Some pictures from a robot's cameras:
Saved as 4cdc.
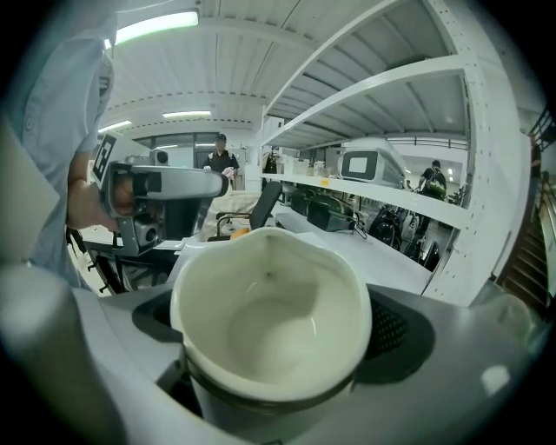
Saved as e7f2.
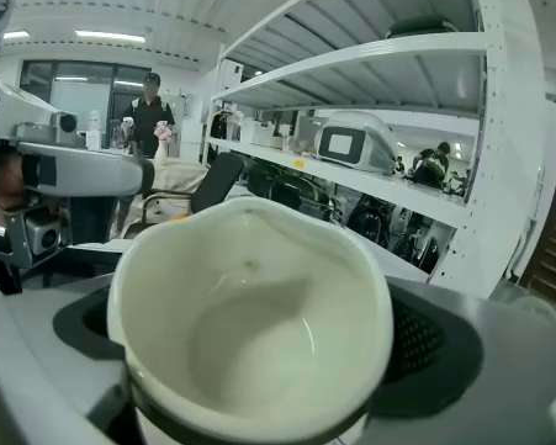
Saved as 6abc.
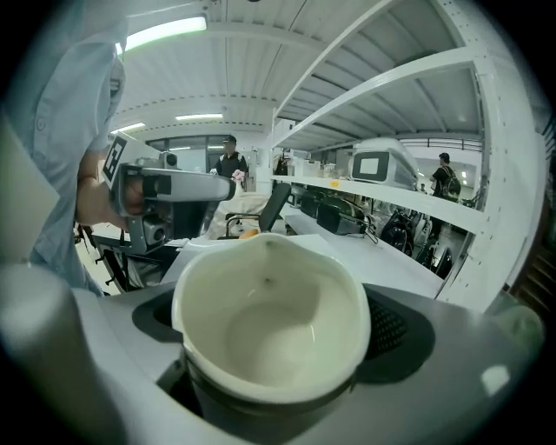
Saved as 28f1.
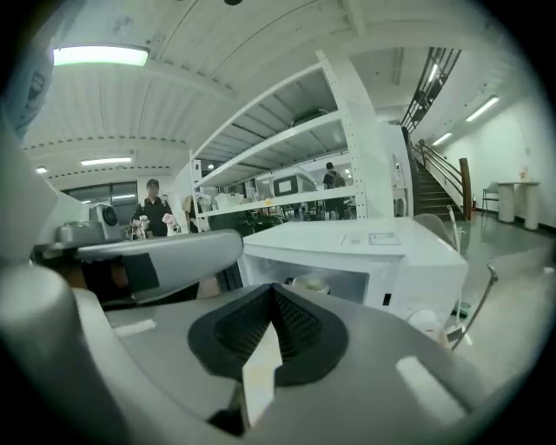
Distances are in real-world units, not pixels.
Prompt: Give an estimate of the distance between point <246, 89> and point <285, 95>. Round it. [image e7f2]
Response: 28 cm

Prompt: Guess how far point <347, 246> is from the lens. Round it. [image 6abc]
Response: 77 cm

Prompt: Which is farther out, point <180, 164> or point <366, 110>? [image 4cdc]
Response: point <180, 164>

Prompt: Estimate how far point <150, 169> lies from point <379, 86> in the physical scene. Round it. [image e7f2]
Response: 101 cm

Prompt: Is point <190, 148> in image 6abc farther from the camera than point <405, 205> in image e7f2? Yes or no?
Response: yes

